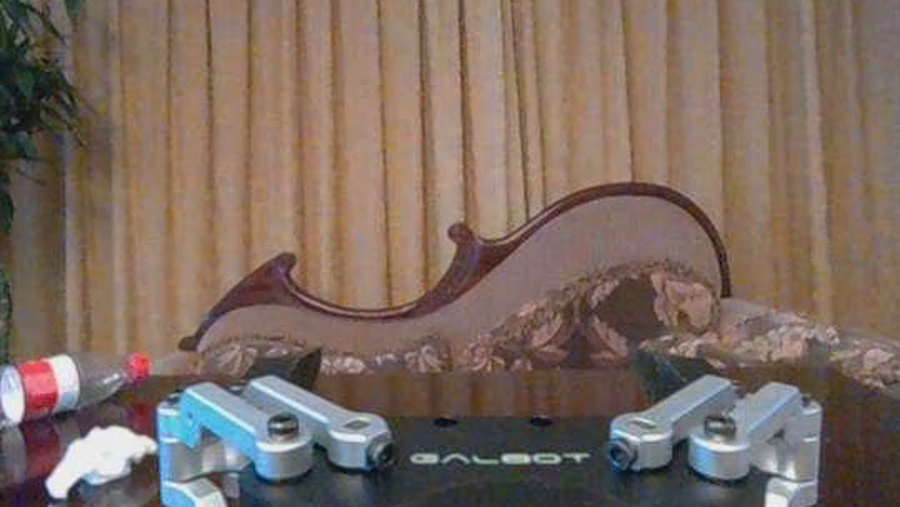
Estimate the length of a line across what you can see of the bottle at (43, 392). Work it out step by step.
Real size: about 5.9 cm
Edges: (36, 360), (48, 414)
Size in pixels = sqrt((48 - 36)^2 + (414 - 360)^2) = 55 px
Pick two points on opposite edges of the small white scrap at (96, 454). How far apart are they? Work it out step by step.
Real size: about 4.2 cm
Edges: (88, 432), (106, 480)
Size in pixels = sqrt((106 - 88)^2 + (480 - 432)^2) = 51 px
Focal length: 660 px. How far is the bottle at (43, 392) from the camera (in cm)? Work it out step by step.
Distance from the camera = focal length * real size / size in pixels = 660 * 5.9 / 55 = 70.8 cm
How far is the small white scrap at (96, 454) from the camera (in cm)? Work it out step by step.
Distance from the camera = focal length * real size / size in pixels = 660 * 4.2 / 51 = 54.4 cm
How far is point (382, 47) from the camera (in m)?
2.583
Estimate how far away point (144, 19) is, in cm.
264.9
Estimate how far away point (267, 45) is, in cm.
261.4
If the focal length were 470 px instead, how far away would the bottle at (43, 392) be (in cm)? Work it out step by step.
Distance from the camera = focal length * real size / size in pixels = 470 * 5.9 / 55 = 50.4 cm
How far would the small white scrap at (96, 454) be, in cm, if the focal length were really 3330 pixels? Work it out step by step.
Distance from the camera = focal length * real size / size in pixels = 3330 * 4.2 / 51 = 274.2 cm
